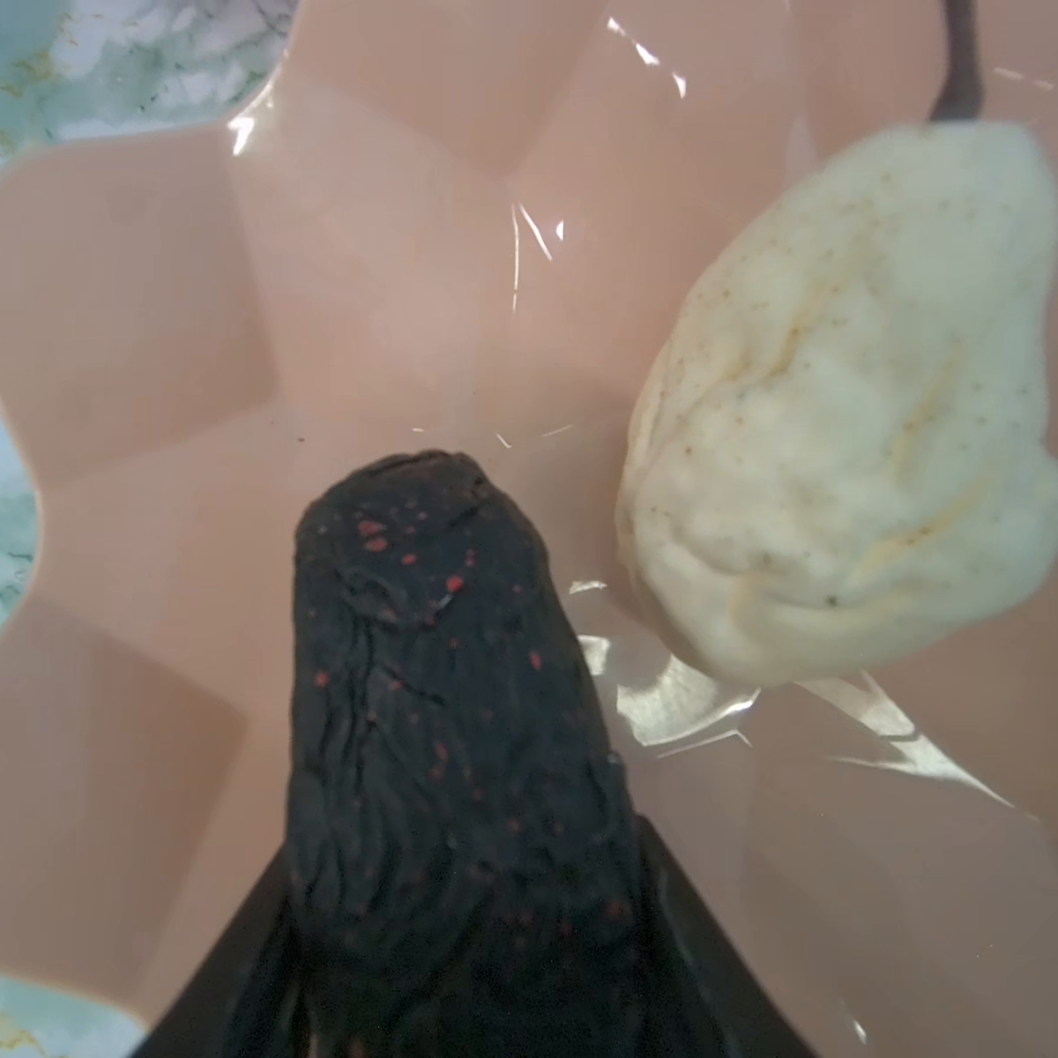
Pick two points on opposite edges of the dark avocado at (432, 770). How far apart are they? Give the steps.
Physical span: about 3.9 cm
Endpoints: (288, 795), (609, 740)
Span in pixels = sqrt((609 - 288)^2 + (795 - 740)^2) = 326 px
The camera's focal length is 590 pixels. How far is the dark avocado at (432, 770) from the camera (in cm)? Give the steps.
Distance = focal length * physical span / span in pixels = 590 * 3.9 / 326 = 7.1 cm
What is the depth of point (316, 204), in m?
0.12
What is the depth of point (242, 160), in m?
0.11
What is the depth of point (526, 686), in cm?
7.2
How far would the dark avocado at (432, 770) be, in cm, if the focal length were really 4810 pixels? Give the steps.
Distance = focal length * physical span / span in pixels = 4810 * 3.9 / 326 = 57.5 cm
